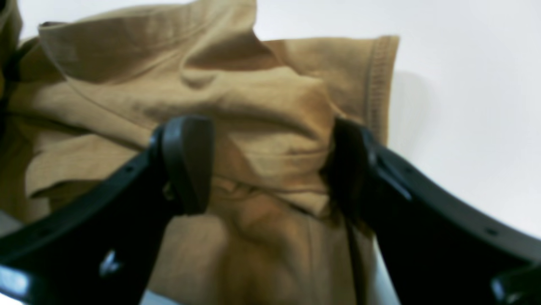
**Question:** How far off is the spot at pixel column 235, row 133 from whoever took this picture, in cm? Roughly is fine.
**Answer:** 11

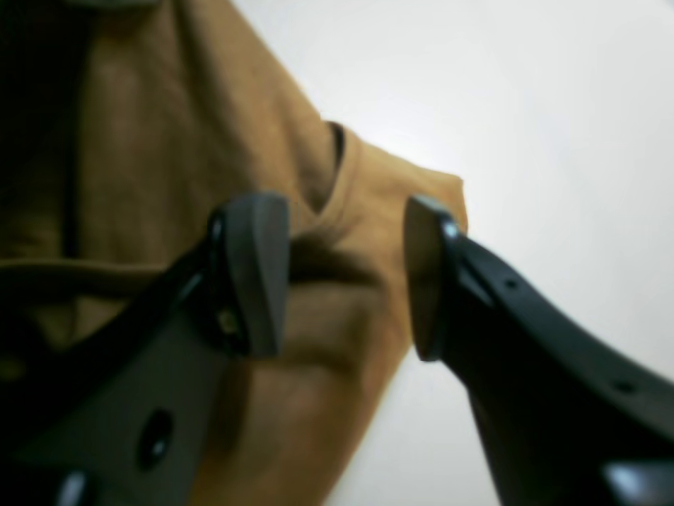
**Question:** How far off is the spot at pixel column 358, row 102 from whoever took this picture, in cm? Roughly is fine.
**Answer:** 26

